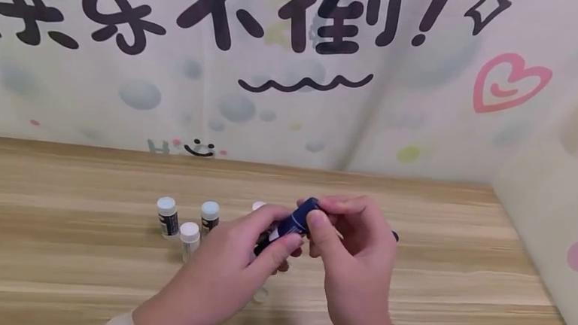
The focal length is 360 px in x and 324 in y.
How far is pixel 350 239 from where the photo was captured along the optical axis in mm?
343

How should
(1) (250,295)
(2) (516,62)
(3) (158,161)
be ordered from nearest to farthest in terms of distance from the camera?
1. (1) (250,295)
2. (2) (516,62)
3. (3) (158,161)

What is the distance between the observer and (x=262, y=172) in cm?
69.3

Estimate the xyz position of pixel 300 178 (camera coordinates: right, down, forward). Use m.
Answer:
(0.023, 0.034, 0.698)

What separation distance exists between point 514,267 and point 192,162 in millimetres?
632

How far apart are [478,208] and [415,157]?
0.566 ft

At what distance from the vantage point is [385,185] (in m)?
0.71

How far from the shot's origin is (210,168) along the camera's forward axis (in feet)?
2.23

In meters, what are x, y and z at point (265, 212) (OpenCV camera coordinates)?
(-0.021, 0.050, 0.325)

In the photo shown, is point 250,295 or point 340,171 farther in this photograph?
point 340,171

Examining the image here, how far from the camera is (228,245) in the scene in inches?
11.60

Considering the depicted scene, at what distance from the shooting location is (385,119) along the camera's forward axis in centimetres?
63.6

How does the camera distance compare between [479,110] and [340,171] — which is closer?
[479,110]

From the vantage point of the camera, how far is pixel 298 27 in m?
0.49

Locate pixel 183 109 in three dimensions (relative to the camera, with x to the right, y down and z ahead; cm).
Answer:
(-17.2, -9.4, 60.7)

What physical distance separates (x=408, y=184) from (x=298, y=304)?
36.8 centimetres

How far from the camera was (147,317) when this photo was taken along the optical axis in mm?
279

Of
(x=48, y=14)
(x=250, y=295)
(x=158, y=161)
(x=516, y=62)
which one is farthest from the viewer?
(x=158, y=161)

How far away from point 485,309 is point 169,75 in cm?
63.7

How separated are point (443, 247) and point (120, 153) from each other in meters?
0.62

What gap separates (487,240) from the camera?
2.151 ft

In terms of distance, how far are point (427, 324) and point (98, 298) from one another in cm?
46.2

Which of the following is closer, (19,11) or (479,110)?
(19,11)
